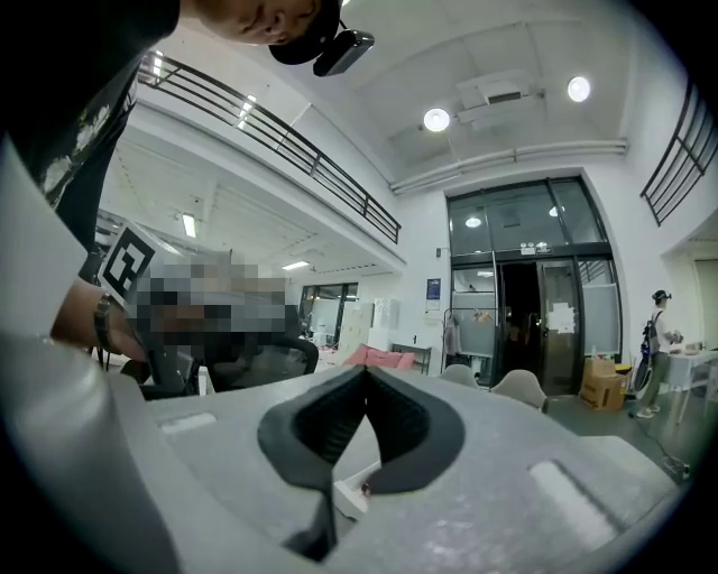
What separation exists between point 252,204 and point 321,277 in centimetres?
386.6

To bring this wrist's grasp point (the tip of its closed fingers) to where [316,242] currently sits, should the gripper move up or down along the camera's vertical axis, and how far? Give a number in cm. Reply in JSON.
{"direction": "up", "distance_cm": 84.7}

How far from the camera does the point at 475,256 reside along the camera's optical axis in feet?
10.88

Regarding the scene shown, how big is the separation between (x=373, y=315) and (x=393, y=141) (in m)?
4.70

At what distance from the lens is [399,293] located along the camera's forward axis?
4.00m

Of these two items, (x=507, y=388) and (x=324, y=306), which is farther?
(x=324, y=306)

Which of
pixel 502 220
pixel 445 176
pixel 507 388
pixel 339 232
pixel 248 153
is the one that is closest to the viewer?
pixel 507 388

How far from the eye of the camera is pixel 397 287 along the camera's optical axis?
4.07 m

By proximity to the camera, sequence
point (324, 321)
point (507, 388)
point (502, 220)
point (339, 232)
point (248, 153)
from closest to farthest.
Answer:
point (507, 388) → point (248, 153) → point (339, 232) → point (502, 220) → point (324, 321)

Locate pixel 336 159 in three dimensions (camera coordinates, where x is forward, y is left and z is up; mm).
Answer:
(2967, 566, 2490)

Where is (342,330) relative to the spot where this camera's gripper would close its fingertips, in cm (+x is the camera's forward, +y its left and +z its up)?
(417.1, 54.4, -117.6)

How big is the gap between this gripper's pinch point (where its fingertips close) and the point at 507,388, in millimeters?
1871

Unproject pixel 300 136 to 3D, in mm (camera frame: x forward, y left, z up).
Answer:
(2179, 1052, 2418)

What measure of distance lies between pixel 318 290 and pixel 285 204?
464.2cm

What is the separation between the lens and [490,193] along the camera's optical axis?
3.37 meters

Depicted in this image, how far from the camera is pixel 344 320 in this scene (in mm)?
4305

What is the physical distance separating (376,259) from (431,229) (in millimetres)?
1684

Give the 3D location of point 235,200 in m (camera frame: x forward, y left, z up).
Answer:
(2.205, 2.095, 1.346)

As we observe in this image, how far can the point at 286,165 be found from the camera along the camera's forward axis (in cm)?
184.4

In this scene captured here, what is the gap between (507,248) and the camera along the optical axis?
9.641 ft

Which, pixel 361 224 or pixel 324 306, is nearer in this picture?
pixel 361 224

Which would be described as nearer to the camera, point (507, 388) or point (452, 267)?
point (507, 388)

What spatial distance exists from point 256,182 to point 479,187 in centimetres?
473.2

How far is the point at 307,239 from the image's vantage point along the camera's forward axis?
11.244 ft

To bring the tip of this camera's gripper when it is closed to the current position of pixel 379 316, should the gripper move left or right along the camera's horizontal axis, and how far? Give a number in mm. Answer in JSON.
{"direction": "right", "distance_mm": 361}

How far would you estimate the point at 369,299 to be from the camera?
177.30 inches

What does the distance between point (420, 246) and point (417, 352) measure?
2.45m
